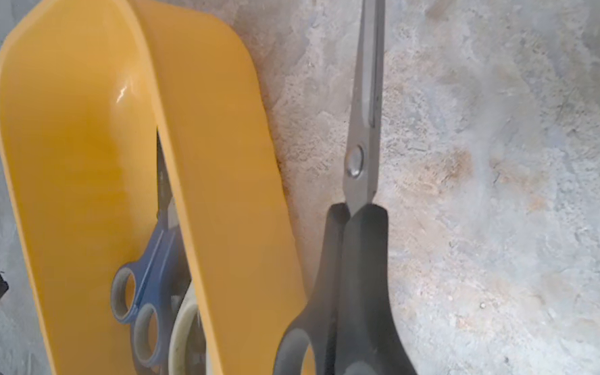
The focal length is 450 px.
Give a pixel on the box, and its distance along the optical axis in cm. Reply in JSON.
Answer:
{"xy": [78, 148], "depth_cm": 33.5}

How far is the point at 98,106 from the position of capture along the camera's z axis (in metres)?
0.34

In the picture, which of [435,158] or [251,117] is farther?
[251,117]

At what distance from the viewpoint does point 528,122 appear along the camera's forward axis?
0.498 feet

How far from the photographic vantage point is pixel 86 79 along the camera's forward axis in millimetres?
321

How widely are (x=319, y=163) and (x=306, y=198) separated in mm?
20

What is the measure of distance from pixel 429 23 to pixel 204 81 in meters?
0.10

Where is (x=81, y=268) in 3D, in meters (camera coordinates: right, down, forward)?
(-0.127, 0.044, 0.327)

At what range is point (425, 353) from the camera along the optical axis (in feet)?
0.67

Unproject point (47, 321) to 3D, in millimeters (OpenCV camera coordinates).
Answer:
(-138, 70, 315)

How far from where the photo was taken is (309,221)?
0.792ft

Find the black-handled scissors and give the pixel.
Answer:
(362, 119)

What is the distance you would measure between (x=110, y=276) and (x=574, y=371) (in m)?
0.28

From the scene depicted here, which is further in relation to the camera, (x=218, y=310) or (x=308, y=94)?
(x=308, y=94)

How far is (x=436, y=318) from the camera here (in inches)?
7.77

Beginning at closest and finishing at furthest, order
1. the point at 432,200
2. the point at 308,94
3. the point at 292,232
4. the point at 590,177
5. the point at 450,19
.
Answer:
the point at 590,177
the point at 450,19
the point at 432,200
the point at 308,94
the point at 292,232

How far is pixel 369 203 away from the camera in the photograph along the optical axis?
115 millimetres

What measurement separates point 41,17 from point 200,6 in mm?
72

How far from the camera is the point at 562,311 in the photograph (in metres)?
0.16
